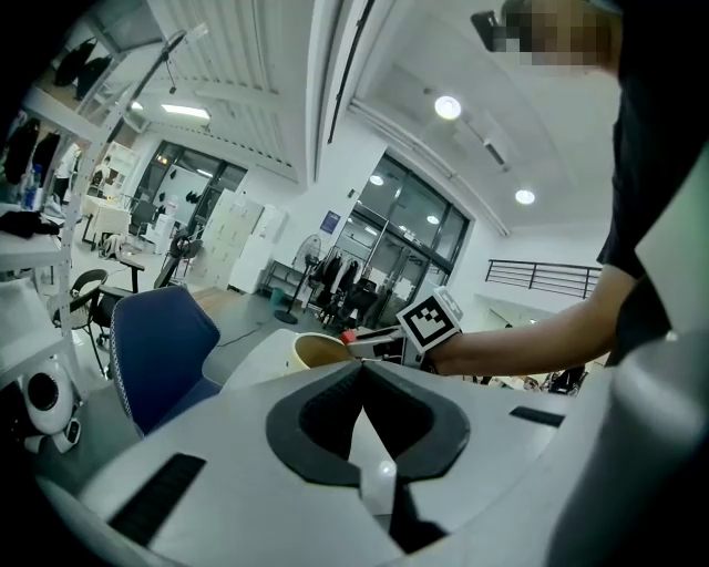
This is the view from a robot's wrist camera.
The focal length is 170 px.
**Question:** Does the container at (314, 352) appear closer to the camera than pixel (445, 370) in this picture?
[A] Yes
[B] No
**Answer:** B

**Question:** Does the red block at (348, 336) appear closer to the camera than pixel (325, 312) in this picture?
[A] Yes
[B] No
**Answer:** A

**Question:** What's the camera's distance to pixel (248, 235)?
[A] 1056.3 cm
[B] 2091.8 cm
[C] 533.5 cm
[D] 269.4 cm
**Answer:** D

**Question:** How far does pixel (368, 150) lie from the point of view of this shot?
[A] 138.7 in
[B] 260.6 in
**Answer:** A

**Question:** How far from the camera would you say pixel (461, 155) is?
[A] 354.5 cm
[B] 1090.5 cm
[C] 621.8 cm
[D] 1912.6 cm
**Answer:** A

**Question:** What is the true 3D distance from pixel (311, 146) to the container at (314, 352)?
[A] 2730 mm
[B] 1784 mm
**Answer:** A

